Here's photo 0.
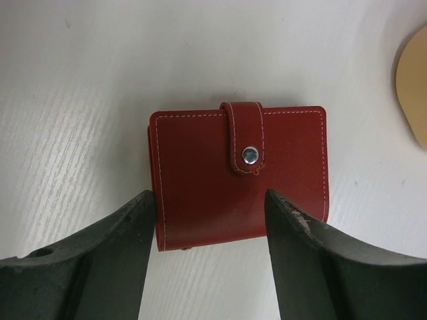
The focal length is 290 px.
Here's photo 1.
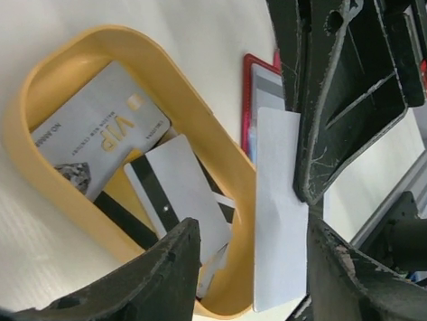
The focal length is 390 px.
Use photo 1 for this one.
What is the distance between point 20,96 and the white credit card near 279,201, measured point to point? Straight line: 4.9 inches.
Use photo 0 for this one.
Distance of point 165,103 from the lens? 6.4 inches, roughly.
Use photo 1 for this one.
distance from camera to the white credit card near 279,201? Its depth is about 6.6 inches.
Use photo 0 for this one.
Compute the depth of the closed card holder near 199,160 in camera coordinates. Its depth is about 5.9 inches.
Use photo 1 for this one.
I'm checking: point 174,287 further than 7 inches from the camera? no
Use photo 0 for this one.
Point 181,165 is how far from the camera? It's roughly 5.8 inches from the lens.
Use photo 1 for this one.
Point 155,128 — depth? Somewhere near 10.4 inches.
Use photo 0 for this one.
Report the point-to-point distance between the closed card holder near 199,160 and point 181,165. The distance is about 0.4 inches.
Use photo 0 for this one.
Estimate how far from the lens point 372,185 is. Roughly 8.2 inches from the viewpoint.
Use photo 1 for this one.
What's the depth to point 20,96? About 7.3 inches from the camera.
